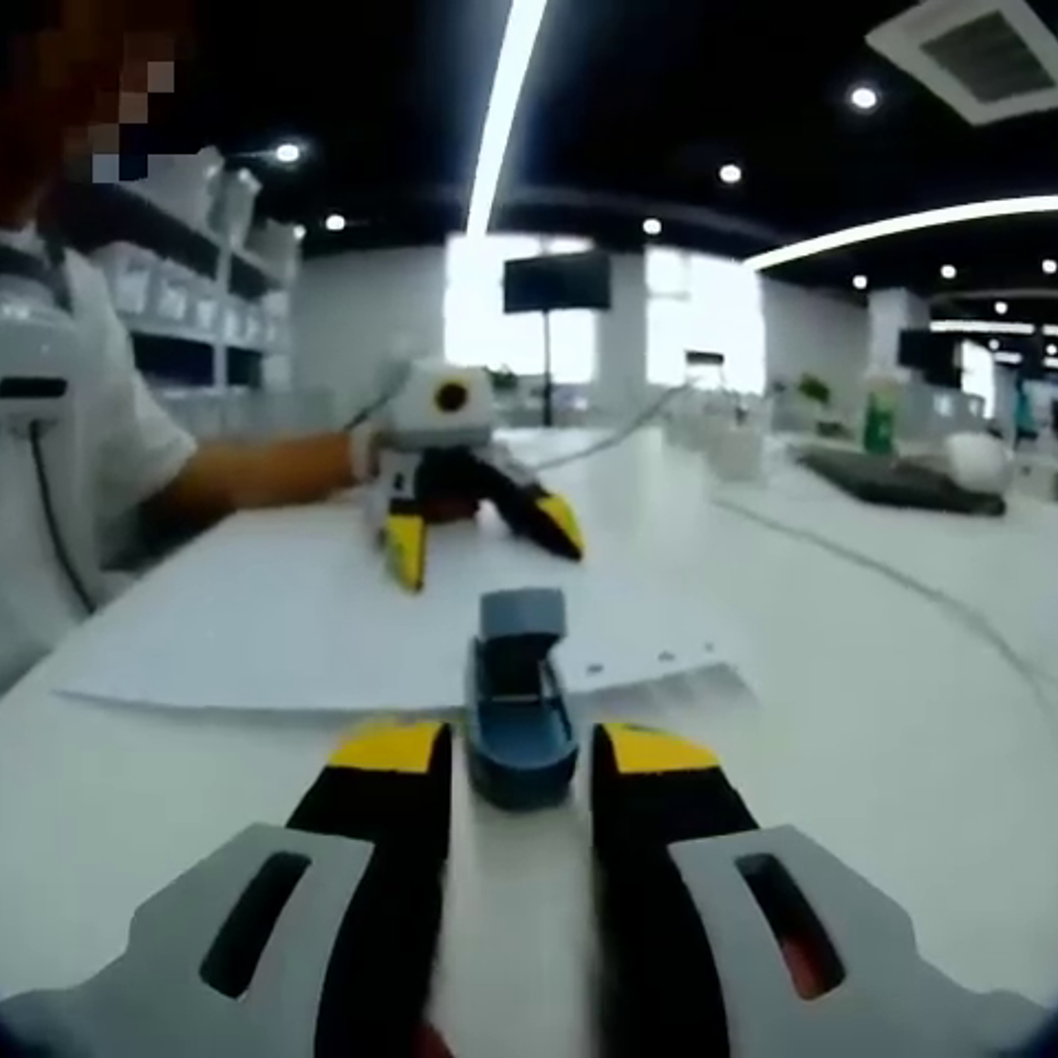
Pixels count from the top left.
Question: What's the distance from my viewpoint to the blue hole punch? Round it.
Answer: The blue hole punch has a depth from the camera of 11 centimeters.

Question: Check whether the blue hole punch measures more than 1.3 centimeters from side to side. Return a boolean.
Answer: True

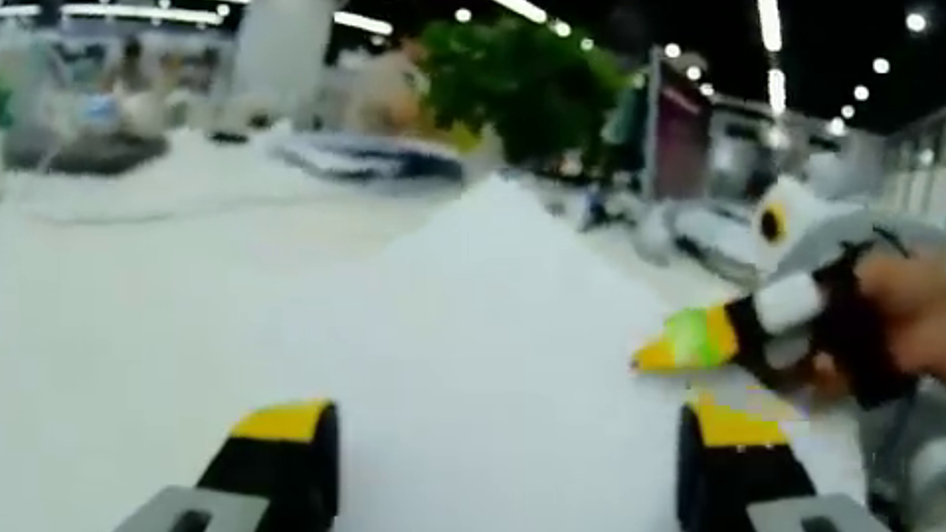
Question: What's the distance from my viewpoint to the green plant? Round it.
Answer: The green plant has a depth from the camera of 49 centimeters.

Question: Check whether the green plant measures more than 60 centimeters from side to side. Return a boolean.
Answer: False

